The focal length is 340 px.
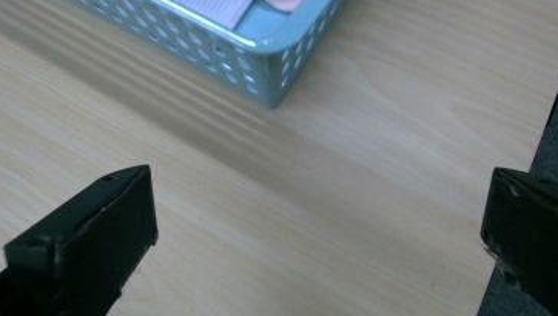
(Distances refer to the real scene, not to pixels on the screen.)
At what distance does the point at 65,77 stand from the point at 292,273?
202 mm

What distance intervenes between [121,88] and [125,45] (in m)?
0.034

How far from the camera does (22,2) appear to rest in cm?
25.3

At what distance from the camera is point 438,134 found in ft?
0.695

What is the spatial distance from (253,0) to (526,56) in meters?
0.192

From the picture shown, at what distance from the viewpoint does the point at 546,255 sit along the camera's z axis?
6.8 cm

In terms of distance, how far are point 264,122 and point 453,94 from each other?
0.127 meters

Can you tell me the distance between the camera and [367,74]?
224 millimetres

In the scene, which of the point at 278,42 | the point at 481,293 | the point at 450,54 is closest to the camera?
the point at 278,42

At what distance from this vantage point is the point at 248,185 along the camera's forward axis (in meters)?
0.210

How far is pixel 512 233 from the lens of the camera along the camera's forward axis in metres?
0.076

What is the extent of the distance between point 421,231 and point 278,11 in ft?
0.572

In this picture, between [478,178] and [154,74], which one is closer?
[478,178]

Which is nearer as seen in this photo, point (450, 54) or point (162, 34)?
point (162, 34)

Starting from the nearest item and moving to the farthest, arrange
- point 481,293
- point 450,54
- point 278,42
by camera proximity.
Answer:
point 278,42, point 481,293, point 450,54

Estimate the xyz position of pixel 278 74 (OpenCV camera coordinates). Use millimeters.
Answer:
(0, -44, 175)

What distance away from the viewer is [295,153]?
213 mm

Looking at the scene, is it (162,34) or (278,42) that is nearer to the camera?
(278,42)

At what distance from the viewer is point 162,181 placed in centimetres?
21.2

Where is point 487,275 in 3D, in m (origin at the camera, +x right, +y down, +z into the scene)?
(0.121, 0.068, 0.190)

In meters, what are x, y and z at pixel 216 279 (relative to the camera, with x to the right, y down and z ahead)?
(-0.036, 0.071, 0.196)

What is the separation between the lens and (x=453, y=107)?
0.216 metres

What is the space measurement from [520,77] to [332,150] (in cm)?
13.7
